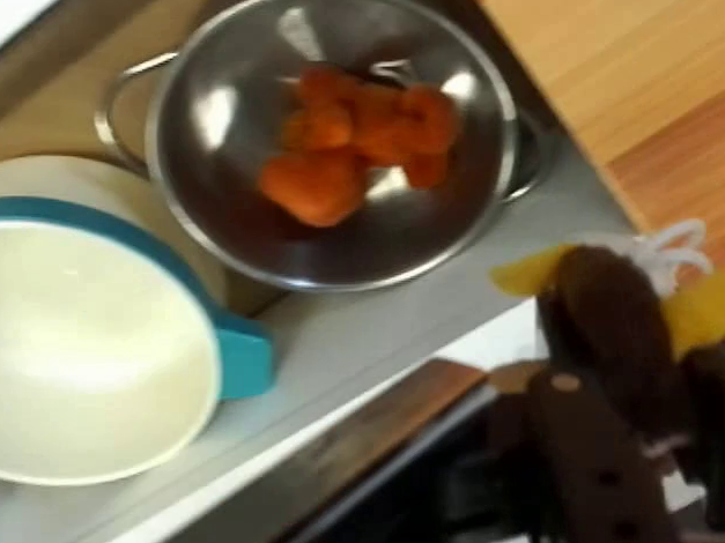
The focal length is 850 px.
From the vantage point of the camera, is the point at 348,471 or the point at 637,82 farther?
the point at 637,82

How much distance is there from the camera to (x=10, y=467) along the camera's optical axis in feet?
1.194

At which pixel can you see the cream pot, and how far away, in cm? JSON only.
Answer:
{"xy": [32, 348], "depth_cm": 38.7}

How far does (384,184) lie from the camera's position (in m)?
0.328

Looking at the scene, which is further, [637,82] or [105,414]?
[105,414]

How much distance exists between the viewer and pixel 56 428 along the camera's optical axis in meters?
0.378

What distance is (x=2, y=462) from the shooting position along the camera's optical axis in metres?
0.365

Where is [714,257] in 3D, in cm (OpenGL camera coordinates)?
(11.0, 0.4, -25.5)

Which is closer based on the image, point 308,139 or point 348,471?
point 348,471

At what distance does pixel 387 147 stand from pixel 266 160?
0.149 ft

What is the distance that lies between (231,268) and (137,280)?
1.48 inches

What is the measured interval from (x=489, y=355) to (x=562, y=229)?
50 mm

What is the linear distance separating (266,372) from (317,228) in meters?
0.060

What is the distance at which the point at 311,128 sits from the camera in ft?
1.019

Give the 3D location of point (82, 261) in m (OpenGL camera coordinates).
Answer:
(-0.113, 0.004, -0.369)

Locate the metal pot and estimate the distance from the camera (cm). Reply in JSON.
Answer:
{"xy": [220, 110], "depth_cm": 30.9}

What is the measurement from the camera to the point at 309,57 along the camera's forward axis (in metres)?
0.300

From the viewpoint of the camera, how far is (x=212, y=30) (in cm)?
27.2

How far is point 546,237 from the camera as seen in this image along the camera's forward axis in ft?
0.948
